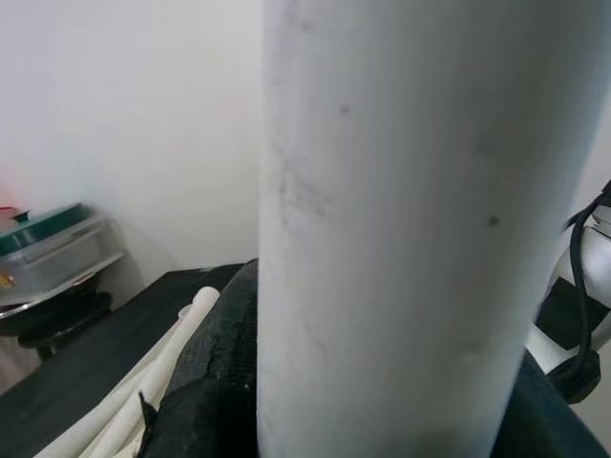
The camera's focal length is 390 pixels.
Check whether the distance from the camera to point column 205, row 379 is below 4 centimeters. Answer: No
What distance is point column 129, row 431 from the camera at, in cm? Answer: The camera is 51.4 centimeters from point column 129, row 431.
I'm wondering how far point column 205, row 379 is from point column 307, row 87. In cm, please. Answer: Straight line: 4.8 centimeters.
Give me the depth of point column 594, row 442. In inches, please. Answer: About 2.4 inches from the camera.
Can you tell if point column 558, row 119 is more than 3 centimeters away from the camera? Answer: Yes
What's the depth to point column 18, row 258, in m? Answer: Roughly 0.929 meters.
